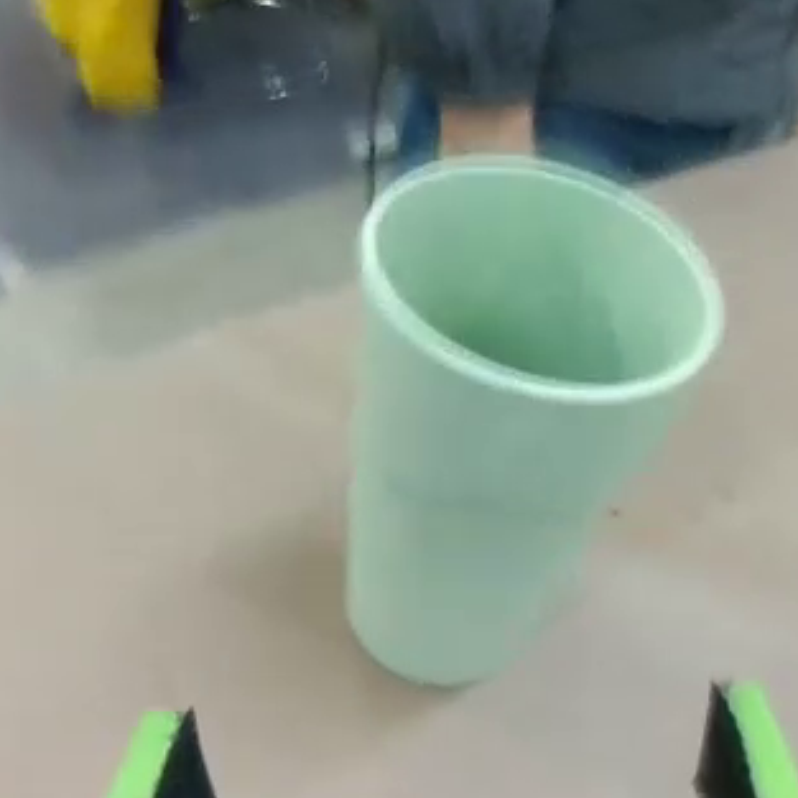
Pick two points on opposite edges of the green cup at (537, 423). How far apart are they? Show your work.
Real size ≈ 7.6 cm
Edge pixels: (353, 416), (664, 429)
Size in pixels = √((664 − 353)² + (429 − 416)²) = 311 px
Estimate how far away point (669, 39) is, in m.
0.55
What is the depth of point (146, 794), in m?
0.11
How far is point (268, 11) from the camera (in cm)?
236.2
